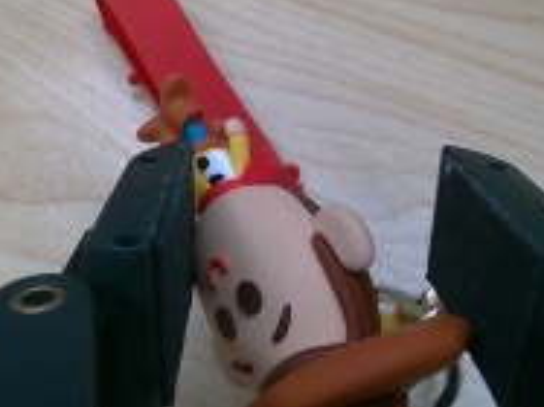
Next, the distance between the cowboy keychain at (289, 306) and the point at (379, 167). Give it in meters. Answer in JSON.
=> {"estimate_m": 0.071}
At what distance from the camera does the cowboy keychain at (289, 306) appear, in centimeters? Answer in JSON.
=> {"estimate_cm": 9.1}
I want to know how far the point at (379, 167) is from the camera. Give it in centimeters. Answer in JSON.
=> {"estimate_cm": 15.3}
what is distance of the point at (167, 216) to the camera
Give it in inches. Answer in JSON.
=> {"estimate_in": 3.3}
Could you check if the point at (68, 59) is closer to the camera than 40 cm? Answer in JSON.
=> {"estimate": true}
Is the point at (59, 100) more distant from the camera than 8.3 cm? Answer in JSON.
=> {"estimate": true}
